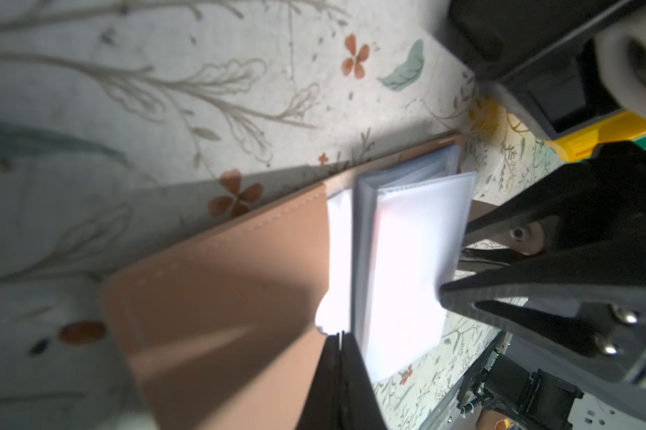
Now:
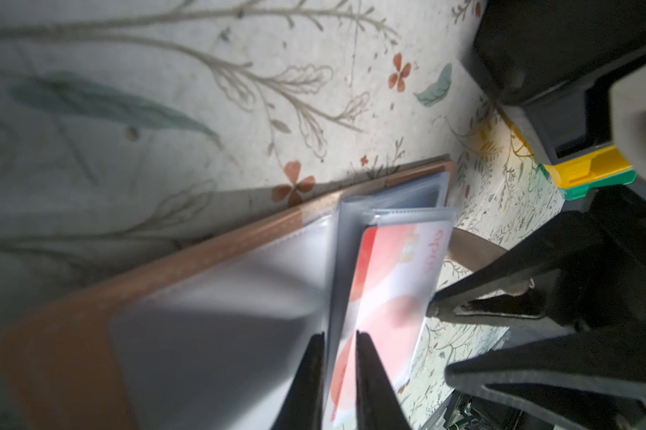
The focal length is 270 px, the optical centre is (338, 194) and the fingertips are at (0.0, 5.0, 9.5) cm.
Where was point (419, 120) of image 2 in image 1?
[389, 107]
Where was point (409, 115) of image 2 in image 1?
[374, 103]
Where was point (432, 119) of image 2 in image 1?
[405, 104]
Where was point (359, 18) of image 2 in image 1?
out of view
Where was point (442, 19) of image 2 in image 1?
out of view
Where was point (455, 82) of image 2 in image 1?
[430, 59]
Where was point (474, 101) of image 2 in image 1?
[456, 78]
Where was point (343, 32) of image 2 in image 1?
[271, 17]
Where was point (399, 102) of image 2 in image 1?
[359, 90]
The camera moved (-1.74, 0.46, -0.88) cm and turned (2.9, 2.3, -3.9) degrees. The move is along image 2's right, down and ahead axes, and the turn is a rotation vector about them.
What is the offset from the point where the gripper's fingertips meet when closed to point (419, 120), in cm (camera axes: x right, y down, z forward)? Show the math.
Match in image 1: (389, 107)
Lens distortion: small
Corrected for the turn = (389, 107) rotated by (-2.9, -2.3, 3.9) degrees = (382, 126)
Parallax in x = 382 - 419 = -37 px
Pixels from centre = 382 - 338 = 44 px
Depth = (focal length · move right - pixels from centre · move ahead) / parallax = (270 · (-1.74) - 44 · (-0.88)) / (-37) = (-469.8 - (-38.72)) / (-37) = -431.08 / (-37) = 11.7 cm
Right of the camera ≈ 3.5 cm
Down from the camera ≈ -3.0 cm
From the fingertips = (right, down, depth) - fingertips = (3.5, -3.0, 11.7) - (0.0, 5.0, 9.5) = (3.5, -8.0, 2.2) cm
If I closed now, would that point be between the fingertips? no
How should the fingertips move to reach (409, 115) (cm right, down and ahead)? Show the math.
Match in image 1: (374, 103)
Lens distortion: small
Corrected for the turn = (374, 103) rotated by (-2.9, -2.3, 3.9) degrees = (368, 121)
Parallax in x = 368 - 409 = -41 px
Pixels from centre = 368 - 338 = 30 px
Depth = (focal length · move right - pixels from centre · move ahead) / parallax = (270 · (-1.74) - 30 · (-0.88)) / (-41) = (-469.8 - (-26.4)) / (-41) = -443.4 / (-41) = 10.8 cm
Right of the camera ≈ 2.8 cm
Down from the camera ≈ -3.0 cm
From the fingertips = (right, down, depth) - fingertips = (2.8, -3.0, 10.8) - (0.0, 5.0, 9.5) = (2.8, -8.0, 1.3) cm
If I closed now, would that point be between the fingertips? no
